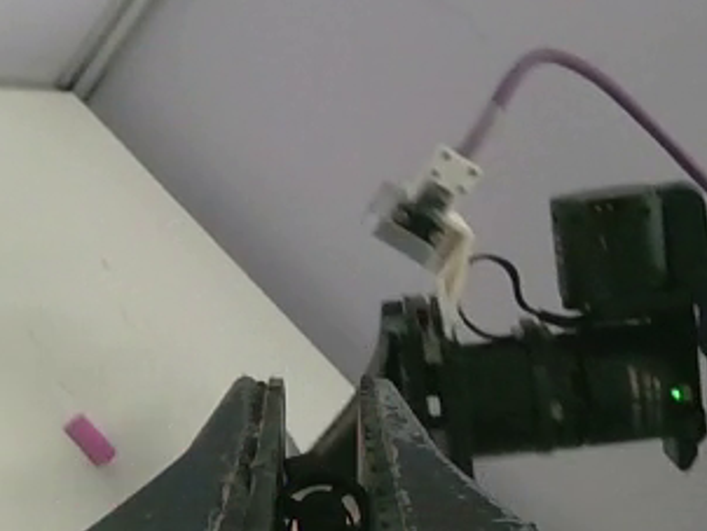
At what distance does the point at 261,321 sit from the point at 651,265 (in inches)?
16.68

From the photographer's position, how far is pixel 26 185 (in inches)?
26.97

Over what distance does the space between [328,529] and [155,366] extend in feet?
1.696

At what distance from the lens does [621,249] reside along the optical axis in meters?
0.408

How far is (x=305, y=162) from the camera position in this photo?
2.722 ft

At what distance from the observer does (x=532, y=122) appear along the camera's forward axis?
2.481ft

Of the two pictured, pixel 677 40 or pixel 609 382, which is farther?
pixel 677 40

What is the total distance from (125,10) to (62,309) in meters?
0.374

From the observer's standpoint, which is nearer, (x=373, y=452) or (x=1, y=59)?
(x=373, y=452)

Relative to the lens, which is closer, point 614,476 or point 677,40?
point 677,40

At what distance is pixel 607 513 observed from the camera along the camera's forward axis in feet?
2.541

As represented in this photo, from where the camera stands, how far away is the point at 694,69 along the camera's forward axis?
2.305ft

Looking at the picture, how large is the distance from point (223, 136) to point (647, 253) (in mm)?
528

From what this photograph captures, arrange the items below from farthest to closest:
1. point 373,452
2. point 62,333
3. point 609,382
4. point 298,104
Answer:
point 298,104 → point 62,333 → point 609,382 → point 373,452

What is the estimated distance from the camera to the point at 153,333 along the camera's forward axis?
2.137 feet

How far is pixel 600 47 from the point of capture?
0.727 m

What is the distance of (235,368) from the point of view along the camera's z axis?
2.268 ft

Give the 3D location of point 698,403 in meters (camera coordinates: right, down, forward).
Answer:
(0.155, 0.062, 0.414)

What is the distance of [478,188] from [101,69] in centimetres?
38.5

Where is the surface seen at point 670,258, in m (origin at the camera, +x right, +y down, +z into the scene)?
(0.139, -0.003, 0.407)

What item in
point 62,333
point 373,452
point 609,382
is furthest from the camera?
point 62,333

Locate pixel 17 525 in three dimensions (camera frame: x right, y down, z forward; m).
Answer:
(-0.166, 0.128, 0.443)

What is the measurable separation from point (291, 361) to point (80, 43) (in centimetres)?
37.3
